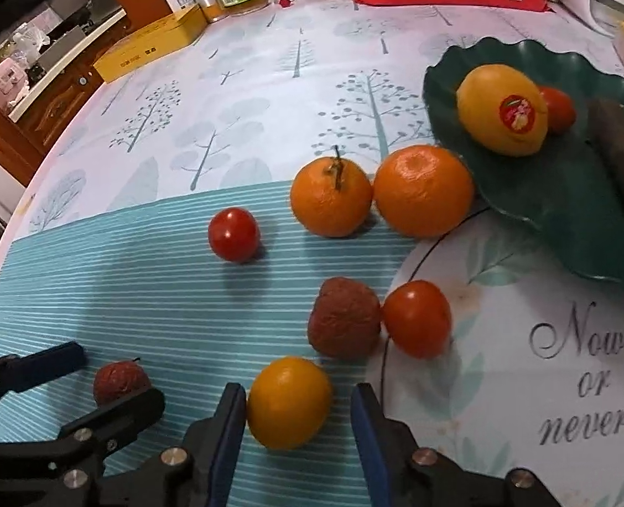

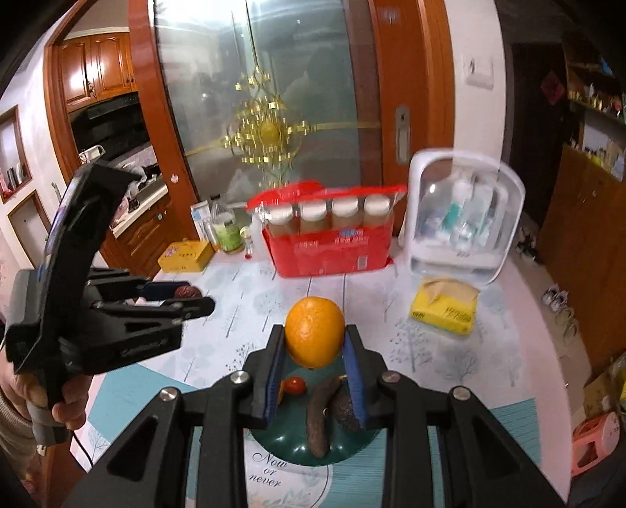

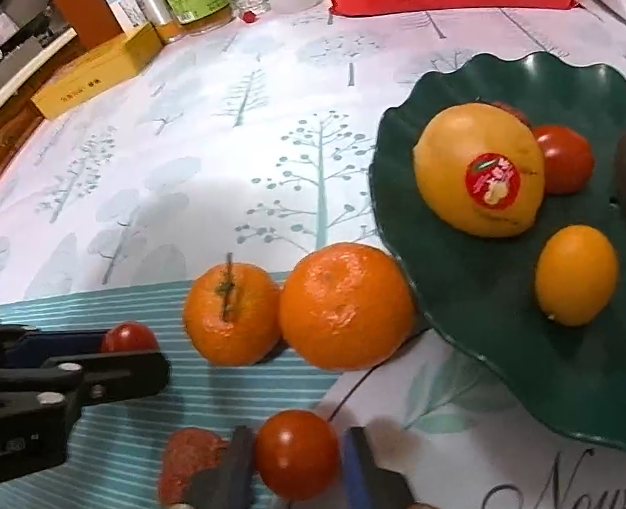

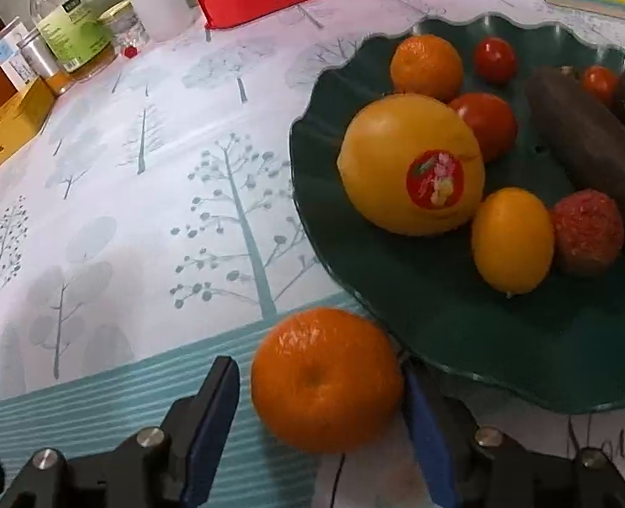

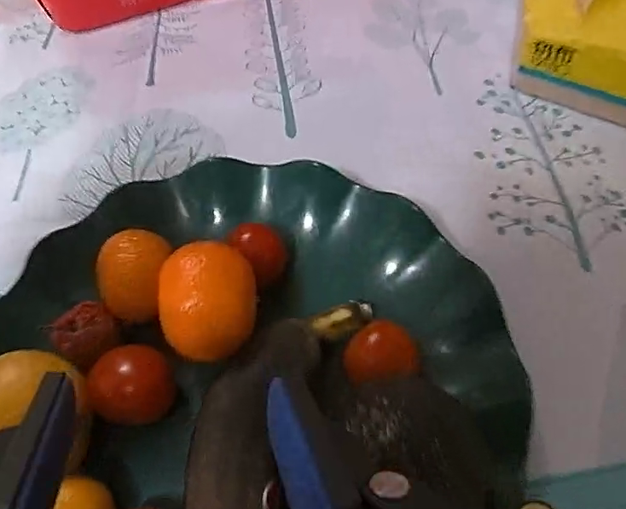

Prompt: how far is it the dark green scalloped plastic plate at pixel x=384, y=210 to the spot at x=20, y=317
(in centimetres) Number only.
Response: 17.3

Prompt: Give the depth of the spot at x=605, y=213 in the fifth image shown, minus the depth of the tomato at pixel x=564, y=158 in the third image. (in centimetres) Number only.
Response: 9.6

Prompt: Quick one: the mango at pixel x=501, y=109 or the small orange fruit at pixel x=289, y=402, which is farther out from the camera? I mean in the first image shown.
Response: mango

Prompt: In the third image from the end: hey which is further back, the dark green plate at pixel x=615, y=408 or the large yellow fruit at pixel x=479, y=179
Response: large yellow fruit

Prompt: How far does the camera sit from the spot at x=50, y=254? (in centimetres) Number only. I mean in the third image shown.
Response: 25.2

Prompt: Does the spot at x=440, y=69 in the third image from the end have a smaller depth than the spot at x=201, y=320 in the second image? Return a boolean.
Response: true

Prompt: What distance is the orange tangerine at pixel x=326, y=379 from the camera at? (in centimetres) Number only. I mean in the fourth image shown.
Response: 9.7

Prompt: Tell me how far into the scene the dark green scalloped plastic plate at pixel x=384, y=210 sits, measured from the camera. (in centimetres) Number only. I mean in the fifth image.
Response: 22.3

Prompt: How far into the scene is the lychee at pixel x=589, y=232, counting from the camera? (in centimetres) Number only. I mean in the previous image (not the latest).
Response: 10.3

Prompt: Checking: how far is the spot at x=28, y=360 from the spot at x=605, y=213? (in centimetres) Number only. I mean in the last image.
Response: 27.8

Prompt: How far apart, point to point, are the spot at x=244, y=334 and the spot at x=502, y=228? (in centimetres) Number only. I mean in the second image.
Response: 61.1

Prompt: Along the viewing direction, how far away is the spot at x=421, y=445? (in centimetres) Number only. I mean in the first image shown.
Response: 11.3

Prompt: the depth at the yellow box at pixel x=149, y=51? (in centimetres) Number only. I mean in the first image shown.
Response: 42.2

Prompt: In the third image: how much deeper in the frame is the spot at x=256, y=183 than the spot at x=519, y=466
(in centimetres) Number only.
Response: 11.8

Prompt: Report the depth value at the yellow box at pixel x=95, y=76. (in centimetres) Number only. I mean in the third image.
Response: 43.8

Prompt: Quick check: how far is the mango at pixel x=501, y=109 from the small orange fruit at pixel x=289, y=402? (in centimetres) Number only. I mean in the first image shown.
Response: 16.7

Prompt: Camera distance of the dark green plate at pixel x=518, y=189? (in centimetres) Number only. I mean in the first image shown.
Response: 15.3

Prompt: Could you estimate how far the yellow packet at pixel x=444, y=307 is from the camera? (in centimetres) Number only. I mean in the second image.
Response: 40.8

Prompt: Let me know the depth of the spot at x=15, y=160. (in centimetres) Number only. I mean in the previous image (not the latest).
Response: 34.1

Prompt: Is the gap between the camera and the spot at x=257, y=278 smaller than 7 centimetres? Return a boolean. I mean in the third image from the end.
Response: false

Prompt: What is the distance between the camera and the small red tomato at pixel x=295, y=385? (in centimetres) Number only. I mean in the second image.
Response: 36.4

